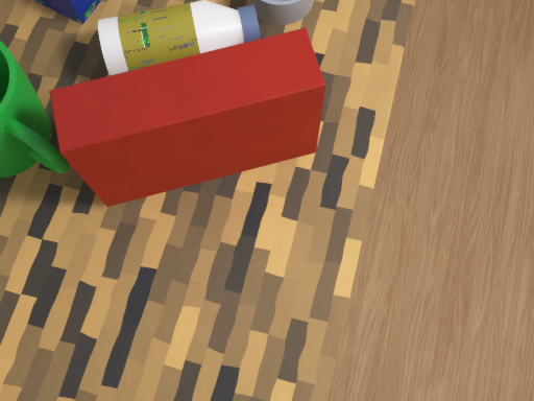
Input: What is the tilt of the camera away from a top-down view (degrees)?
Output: 19
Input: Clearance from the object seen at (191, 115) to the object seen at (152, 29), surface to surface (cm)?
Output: 4
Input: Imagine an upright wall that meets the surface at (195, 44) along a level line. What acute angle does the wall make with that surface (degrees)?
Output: 40
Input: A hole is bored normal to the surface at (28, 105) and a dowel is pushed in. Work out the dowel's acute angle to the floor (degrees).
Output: 3
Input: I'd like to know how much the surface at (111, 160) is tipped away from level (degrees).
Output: 90
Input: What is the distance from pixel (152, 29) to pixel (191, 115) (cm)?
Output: 12
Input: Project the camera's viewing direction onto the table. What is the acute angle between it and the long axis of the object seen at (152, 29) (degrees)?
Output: 81
